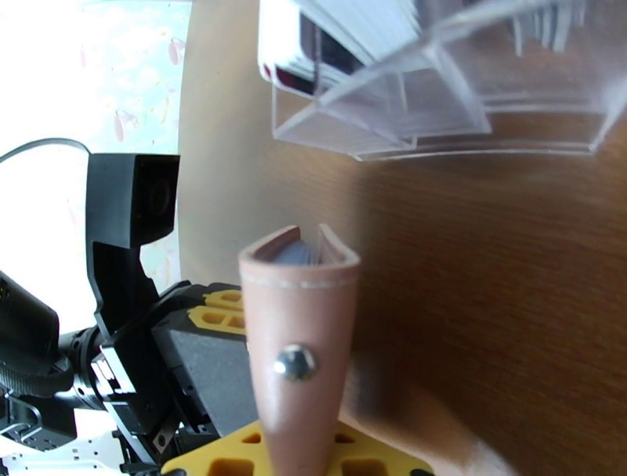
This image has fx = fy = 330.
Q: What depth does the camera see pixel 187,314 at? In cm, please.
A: 13.7 centimeters
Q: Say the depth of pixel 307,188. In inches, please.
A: 6.5 inches
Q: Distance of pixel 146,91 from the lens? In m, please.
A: 0.509 meters
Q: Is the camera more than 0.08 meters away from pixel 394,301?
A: yes
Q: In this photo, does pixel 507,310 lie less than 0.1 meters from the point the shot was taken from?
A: yes
